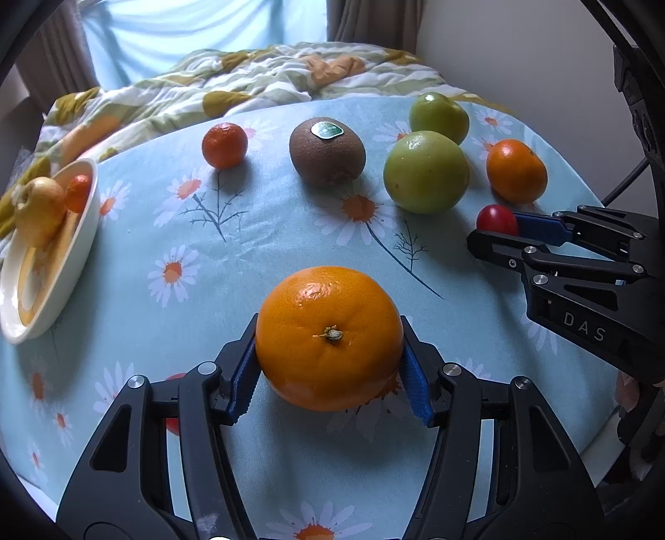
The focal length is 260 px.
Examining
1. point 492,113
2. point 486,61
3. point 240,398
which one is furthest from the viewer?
point 486,61

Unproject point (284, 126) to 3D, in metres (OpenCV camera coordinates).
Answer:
(-0.044, -0.119, 0.215)

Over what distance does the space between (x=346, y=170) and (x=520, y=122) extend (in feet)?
0.884

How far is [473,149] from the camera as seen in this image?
210 mm

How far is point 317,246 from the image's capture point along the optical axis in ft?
0.500

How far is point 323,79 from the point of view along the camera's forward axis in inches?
24.51

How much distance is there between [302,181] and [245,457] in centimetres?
17.7

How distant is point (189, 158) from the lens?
195mm

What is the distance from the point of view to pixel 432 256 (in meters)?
0.151

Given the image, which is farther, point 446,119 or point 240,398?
point 446,119

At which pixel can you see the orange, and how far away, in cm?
(329, 337), 7.5 cm

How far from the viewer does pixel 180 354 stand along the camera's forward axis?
117 mm

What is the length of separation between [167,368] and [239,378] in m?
0.078

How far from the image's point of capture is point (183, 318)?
5.01 inches

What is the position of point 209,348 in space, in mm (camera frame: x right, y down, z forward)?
(-66, 51, 120)

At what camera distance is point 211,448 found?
43 mm

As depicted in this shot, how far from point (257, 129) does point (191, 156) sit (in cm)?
6.7

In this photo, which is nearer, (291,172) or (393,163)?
(393,163)
